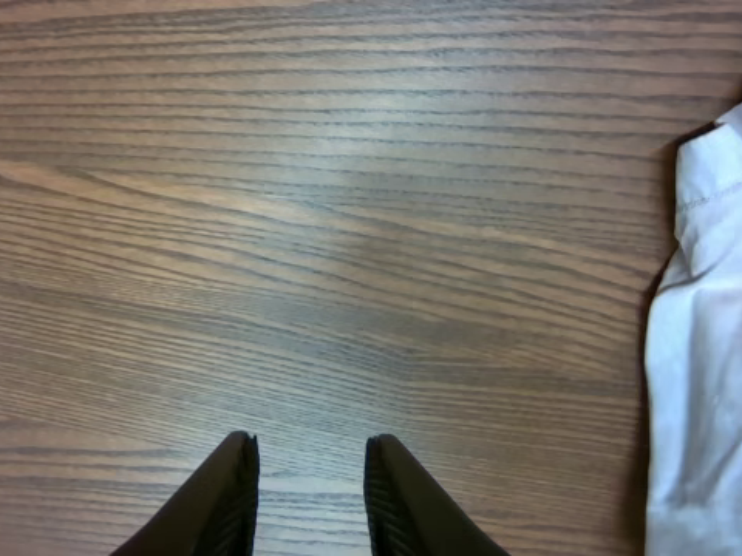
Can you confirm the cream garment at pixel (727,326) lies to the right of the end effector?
yep
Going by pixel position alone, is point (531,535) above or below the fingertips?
below
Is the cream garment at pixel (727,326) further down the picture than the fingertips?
nope
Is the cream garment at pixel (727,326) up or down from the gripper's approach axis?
down
